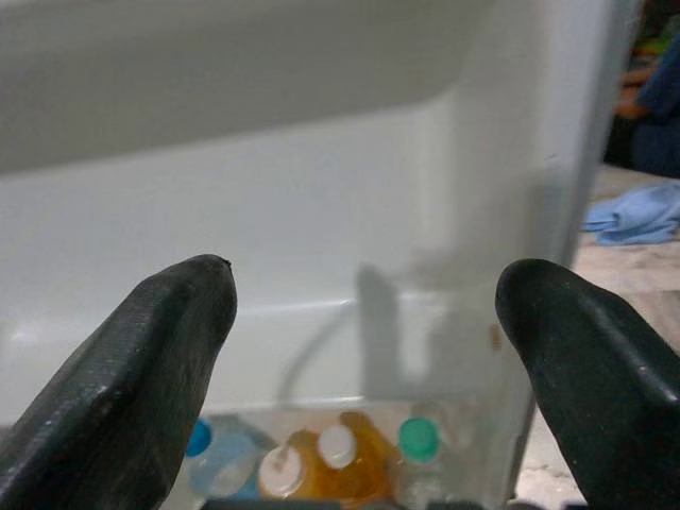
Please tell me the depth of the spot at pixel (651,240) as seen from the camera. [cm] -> 95.5 centimeters
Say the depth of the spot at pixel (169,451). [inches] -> 2.8 inches
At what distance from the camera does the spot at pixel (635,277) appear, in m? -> 0.927 meters
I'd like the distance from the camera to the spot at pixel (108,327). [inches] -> 2.6 inches
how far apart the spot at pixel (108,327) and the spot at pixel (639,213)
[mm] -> 1136 millimeters
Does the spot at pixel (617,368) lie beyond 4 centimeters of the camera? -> Yes
